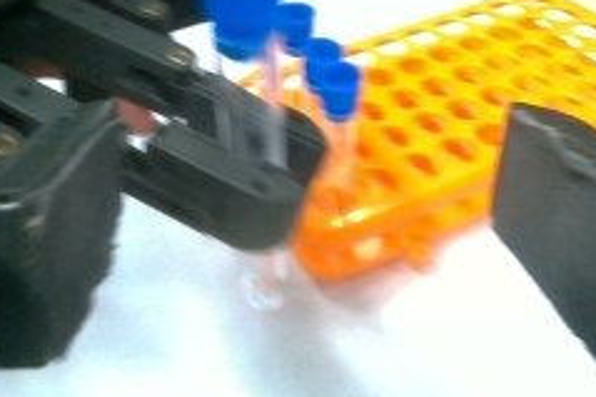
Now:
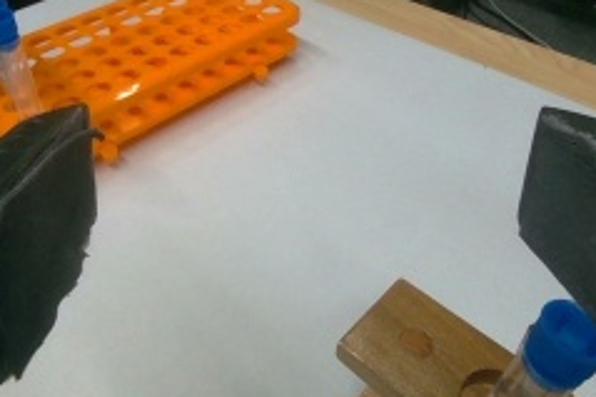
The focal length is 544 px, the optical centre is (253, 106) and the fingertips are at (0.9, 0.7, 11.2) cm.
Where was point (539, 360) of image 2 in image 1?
out of view
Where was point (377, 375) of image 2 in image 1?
out of view
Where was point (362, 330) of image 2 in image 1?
out of view
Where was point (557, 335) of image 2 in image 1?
out of view
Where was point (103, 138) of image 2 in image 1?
[414, 235]
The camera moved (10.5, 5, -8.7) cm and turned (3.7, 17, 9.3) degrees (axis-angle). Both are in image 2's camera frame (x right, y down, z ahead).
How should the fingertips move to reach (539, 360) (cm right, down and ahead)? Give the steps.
Match in image 1: out of view, so can't triangulate
Depth ≈ 13.1 cm
Right of the camera = (x − centre x) × depth ÷ focal length = (539 − 253) × 13.1 ÷ 544 = 6.9 cm
Down from the camera = (y − centre y) × depth ÷ focal length = (360 − 106) × 13.1 ÷ 544 = 6.1 cm
Offset = (right, down, depth) − fingertips = (6.9, 6.1, 13.1) − (0.9, 0.7, 11.2) = (6.0, 5.4, 1.9) cm
Between the fingers? no
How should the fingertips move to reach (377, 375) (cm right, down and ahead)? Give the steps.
Match in image 1: out of view, so can't triangulate
Depth ≈ 16.1 cm
Right of the camera = (x − centre x) × depth ÷ focal length = (377 − 253) × 16.1 ÷ 544 = 3.7 cm
Down from the camera = (y − centre y) × depth ÷ focal length = (375 − 106) × 16.1 ÷ 544 = 8.0 cm
Offset = (right, down, depth) − fingertips = (3.7, 8.0, 16.1) − (0.9, 0.7, 11.2) = (2.8, 7.3, 4.9) cm
Between the fingers? no
